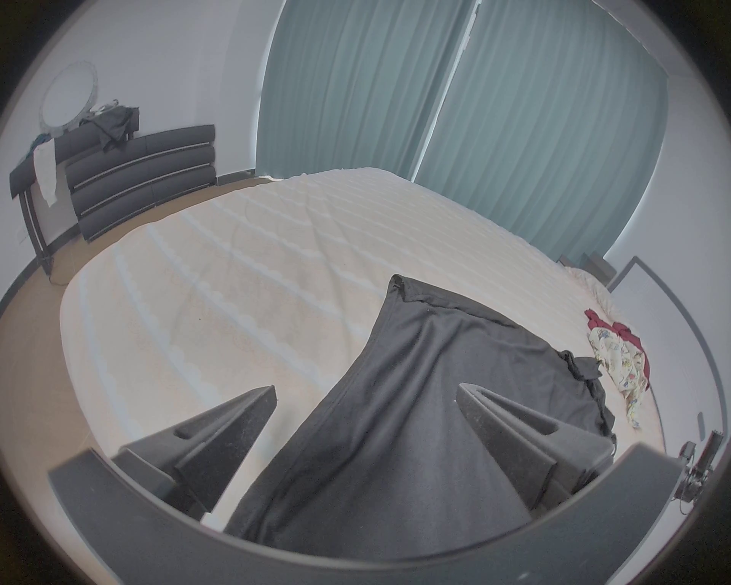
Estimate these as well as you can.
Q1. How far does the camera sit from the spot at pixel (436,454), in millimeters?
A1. Measured from the camera, the spot at pixel (436,454) is 143 mm away.

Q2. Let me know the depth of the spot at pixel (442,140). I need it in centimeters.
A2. The camera is separated from the spot at pixel (442,140) by 110.6 cm.

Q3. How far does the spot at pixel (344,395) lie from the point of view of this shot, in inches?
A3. The depth of the spot at pixel (344,395) is 6.4 in.

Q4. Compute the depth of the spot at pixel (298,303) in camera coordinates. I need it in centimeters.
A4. The range from the camera to the spot at pixel (298,303) is 23.3 cm.

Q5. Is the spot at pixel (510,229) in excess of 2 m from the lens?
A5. no

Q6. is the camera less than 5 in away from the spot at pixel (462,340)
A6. no

